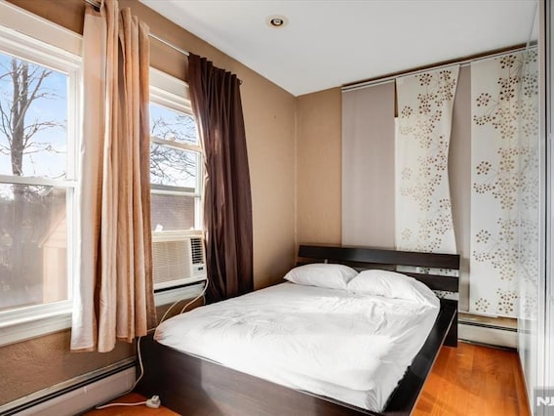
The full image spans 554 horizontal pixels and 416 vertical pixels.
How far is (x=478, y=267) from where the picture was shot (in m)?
2.70

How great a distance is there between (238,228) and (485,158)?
2172 mm

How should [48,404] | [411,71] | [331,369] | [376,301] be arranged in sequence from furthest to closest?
[411,71], [376,301], [48,404], [331,369]

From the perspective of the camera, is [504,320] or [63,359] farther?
[504,320]

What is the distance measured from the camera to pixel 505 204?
259 centimetres

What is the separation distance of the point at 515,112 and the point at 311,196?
199 cm

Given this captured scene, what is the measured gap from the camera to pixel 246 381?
1.53 meters

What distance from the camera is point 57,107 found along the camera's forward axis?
6.03 ft

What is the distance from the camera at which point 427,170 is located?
2.93 meters

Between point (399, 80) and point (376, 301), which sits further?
point (399, 80)

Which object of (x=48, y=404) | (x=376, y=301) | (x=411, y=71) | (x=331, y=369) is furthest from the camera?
(x=411, y=71)

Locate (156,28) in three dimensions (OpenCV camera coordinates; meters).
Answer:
(-0.83, -1.24, 2.26)

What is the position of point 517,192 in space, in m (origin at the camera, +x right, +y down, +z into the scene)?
(1.92, -0.12, 2.54)

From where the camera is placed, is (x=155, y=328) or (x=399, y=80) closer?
(x=155, y=328)

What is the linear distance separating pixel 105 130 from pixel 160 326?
1.17 meters

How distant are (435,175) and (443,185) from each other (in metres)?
0.11

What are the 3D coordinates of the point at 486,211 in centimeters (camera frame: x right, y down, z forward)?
(175, 3, 267)

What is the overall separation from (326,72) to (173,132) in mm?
1622

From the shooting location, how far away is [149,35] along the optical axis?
7.19ft

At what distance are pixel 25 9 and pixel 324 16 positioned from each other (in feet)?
5.64

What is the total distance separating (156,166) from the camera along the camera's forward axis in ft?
7.72

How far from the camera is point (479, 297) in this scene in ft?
8.83

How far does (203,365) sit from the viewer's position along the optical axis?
1685 mm
